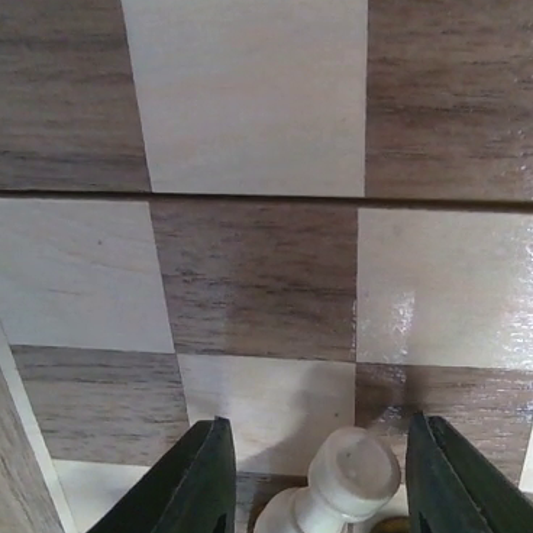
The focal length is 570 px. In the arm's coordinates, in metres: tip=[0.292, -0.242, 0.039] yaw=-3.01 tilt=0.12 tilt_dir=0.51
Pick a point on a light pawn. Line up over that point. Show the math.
Light pawn: pixel (328, 507)
Spot straight below the gripper: (322, 450)
Gap right in the image ≈ 0.002 m
Gap up in the image ≈ -0.007 m
Image right, in the arm's axes = (cos(yaw), sin(yaw)) = (cos(-3.01), sin(-3.01)) = (-0.991, -0.131)
Image up, in the arm's axes = (-sin(yaw), cos(yaw)) = (0.131, -0.991)
Move = gap right * image right + gap up * image up = 0.002 * (-0.991, -0.131) + (-0.007) * (0.131, -0.991) = (-0.003, 0.007) m
Target = tip + move = (0.292, -0.242) + (-0.003, 0.007) = (0.289, -0.235) m
Distance to move = sqrt((-0.003)^2 + 0.007^2) = 0.008 m
Lined up before moving (within 0.02 m)? 0.008 < 0.02, so yes
